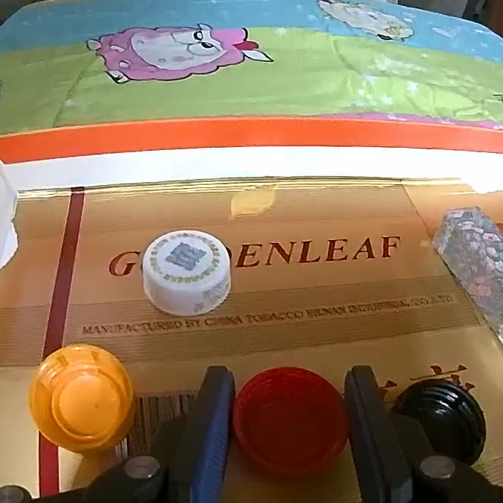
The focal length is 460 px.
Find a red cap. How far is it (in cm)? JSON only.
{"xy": [290, 415], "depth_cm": 11.9}
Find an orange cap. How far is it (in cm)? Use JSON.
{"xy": [80, 394], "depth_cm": 10.8}
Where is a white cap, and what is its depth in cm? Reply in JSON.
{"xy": [183, 264], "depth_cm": 14.5}
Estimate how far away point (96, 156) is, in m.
0.171
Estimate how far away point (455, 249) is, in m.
0.171
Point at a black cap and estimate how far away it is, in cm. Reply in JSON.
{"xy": [443, 409], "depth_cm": 12.2}
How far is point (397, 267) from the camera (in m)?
0.174
